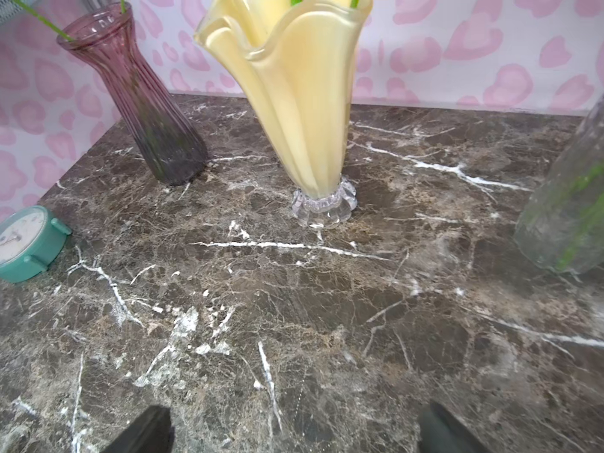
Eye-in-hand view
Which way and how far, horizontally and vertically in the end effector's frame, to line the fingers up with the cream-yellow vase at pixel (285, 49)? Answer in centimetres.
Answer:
0.5 cm to the left, 12.0 cm up
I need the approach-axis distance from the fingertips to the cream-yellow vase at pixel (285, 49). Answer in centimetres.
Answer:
Approx. 17.6 cm
